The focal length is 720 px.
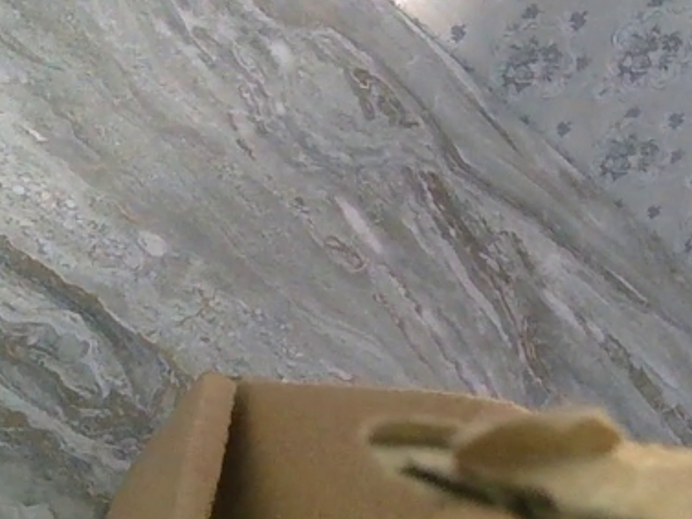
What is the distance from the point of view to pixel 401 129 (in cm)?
43.0

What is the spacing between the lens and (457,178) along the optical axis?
440mm

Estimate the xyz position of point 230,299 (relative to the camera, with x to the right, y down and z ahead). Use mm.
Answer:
(-42, 15, 267)

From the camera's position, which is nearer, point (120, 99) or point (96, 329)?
point (96, 329)

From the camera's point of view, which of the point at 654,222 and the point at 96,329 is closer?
the point at 96,329

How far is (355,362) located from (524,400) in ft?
0.348

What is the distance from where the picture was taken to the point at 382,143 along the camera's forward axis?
40.5cm

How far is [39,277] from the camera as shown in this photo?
0.224 m

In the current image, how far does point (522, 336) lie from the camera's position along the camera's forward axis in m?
0.381

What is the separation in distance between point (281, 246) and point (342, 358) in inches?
2.12

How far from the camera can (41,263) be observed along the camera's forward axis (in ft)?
0.748

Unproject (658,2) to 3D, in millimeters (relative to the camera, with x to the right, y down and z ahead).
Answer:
(221, -182, 508)

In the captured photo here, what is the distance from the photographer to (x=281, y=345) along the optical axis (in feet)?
0.885

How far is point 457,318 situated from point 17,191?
0.202m

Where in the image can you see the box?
(298, 468)

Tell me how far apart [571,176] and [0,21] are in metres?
0.422

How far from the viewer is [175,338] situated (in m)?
0.242

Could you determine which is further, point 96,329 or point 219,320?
point 219,320
